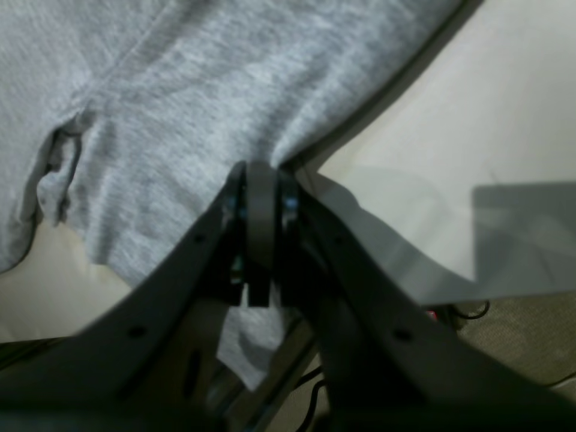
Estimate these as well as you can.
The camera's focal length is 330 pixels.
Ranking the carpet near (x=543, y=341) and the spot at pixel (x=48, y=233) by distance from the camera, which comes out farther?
carpet near (x=543, y=341)
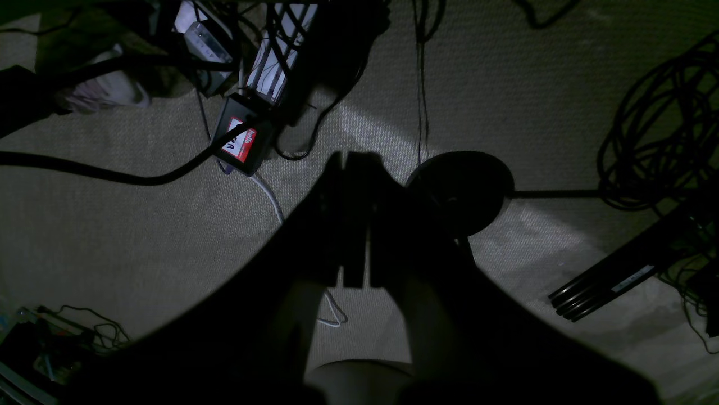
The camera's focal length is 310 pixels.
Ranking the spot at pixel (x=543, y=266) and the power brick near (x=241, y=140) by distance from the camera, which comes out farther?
spot at pixel (x=543, y=266)
